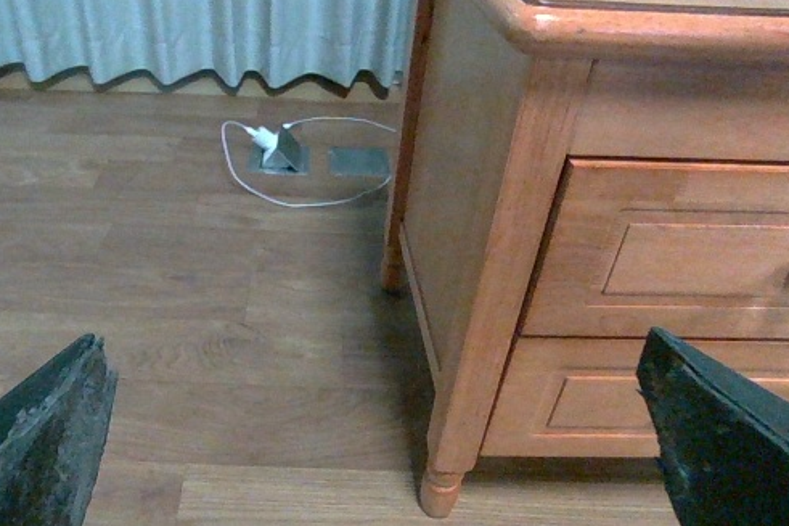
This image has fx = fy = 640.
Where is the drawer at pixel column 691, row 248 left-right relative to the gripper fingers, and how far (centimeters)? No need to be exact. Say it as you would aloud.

twenty-six centimetres to the right

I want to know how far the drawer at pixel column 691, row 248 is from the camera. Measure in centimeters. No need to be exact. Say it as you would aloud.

forty-four centimetres

